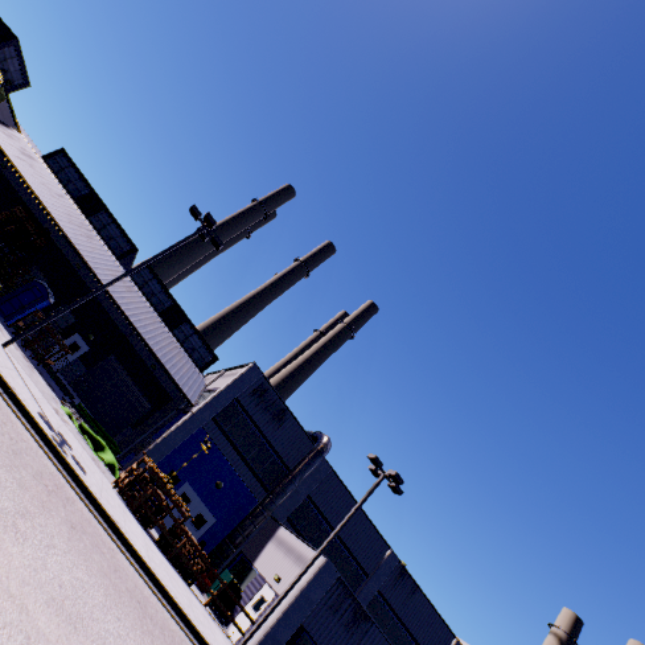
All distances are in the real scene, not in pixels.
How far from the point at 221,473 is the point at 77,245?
676 inches

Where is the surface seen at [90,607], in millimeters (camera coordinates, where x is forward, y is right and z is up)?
(7577, -4068, -4922)

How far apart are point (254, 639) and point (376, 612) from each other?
14.1 m

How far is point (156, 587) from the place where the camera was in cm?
1321

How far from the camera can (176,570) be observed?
708 inches

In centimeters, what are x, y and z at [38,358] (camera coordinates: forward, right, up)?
(2658, -1838, -229)

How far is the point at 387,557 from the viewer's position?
3058 cm

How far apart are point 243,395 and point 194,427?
11.9 ft

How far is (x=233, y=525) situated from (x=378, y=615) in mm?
12023

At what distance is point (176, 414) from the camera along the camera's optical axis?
88.9 feet

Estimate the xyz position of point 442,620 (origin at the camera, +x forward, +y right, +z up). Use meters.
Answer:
(31.94, 8.19, -20.66)

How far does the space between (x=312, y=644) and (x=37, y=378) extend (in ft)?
57.9

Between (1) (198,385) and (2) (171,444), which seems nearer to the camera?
(2) (171,444)

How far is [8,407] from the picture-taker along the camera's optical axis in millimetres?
11693

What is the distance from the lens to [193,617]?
46.9 ft

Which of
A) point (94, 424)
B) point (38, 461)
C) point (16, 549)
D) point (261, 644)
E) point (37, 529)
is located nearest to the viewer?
point (16, 549)

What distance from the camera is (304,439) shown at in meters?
29.4

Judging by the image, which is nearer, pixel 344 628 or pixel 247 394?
pixel 344 628

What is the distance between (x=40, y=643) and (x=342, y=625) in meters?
18.4

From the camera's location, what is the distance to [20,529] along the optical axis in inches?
274

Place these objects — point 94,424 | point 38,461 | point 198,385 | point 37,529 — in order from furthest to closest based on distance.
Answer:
1. point 198,385
2. point 94,424
3. point 38,461
4. point 37,529

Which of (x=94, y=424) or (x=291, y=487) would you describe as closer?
(x=94, y=424)

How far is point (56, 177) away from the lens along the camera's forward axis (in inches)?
1329
